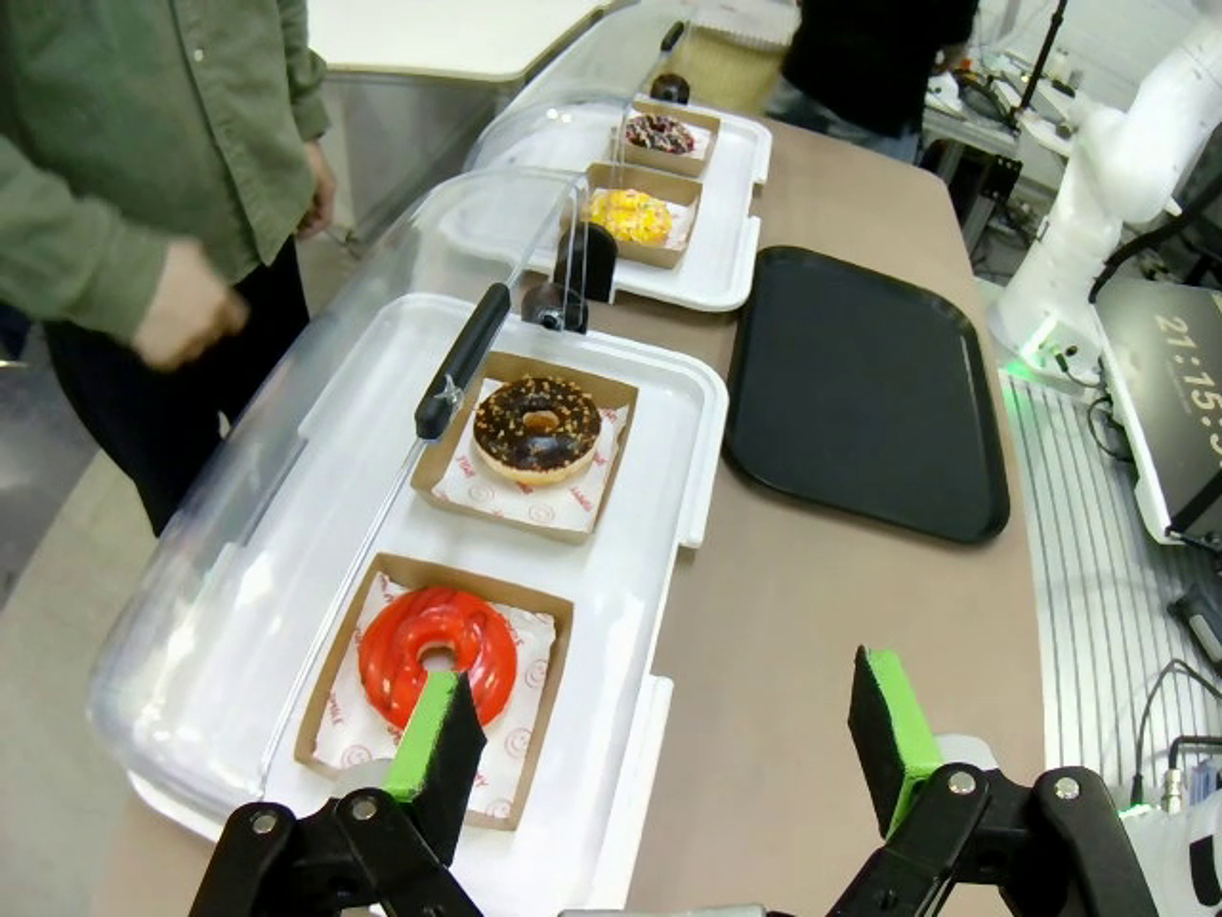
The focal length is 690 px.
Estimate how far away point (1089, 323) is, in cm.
83.4
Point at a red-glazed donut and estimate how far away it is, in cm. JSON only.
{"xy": [426, 619], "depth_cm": 38.8}
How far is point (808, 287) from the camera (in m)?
0.701
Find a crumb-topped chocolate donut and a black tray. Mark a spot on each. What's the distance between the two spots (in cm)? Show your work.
Crumb-topped chocolate donut: at (537, 425), depth: about 50.4 cm
Black tray: at (860, 377), depth: about 62.6 cm
Gap in the image plane: about 29.6 cm
Depth gap = 62.6 - 50.4 = 12.2 cm
Distance = sqrt(gap in the image plane^2 + depth gap^2) = sqrt(29.6^2 + 12.2^2) = 32.0 cm
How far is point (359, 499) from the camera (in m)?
0.457
